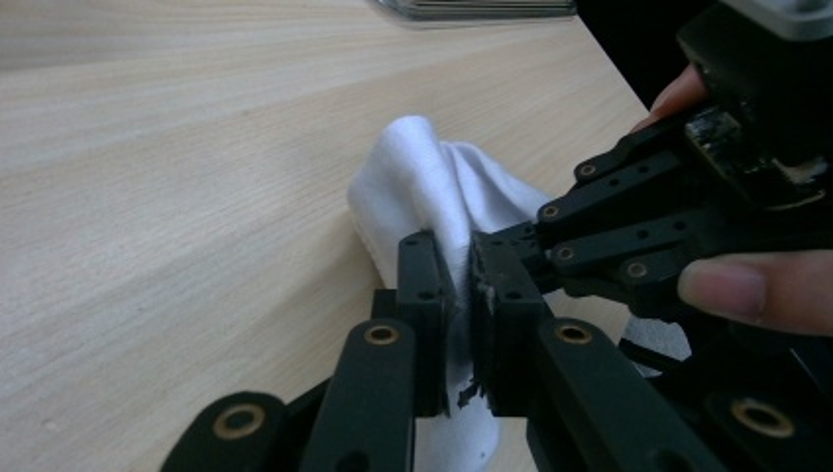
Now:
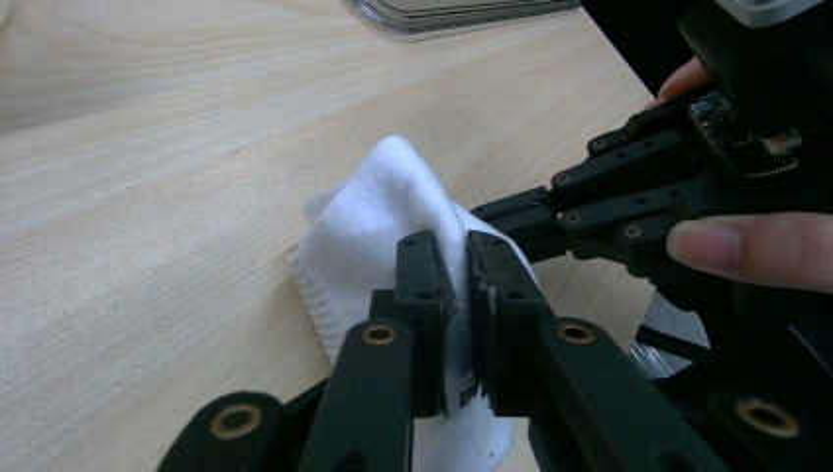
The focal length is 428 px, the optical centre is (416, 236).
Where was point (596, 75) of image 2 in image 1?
[590, 80]
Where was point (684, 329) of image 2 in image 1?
[663, 342]
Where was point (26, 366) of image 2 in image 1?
[30, 299]
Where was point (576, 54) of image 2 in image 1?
[572, 58]
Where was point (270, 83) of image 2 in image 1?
[281, 52]
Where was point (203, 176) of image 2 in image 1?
[213, 132]
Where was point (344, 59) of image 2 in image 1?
[353, 38]
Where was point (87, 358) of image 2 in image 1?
[92, 297]
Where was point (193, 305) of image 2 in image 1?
[200, 255]
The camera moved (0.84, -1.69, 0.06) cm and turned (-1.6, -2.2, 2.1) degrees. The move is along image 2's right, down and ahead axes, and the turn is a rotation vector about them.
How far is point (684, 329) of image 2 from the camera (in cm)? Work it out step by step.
Same point in image 1: (663, 342)
Lens distortion: small
Without the rotation = (663, 342) rotated by (1.6, 2.2, -2.1) degrees = (687, 322)
Shift in y = 322 - 329 = -7 px, too small to triangulate
Depth by eye ≈ 145.4 cm
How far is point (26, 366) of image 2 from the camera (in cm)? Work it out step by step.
Same point in image 1: (30, 299)
Lens distortion: small
Without the rotation = (30, 299) rotated by (1.6, 2.2, -2.1) degrees = (63, 298)
Shift in y = 298 - 366 = -68 px
Pixels from centre = 298 - 236 = 62 px
Depth = (focal length * move down - pixels from centre * move ahead) / shift = (428 * (-1.69) - 62 * 0.06) / (-68) = (-723.32 - 3.72) / (-68) = -727.04 / (-68) = 10.7 cm
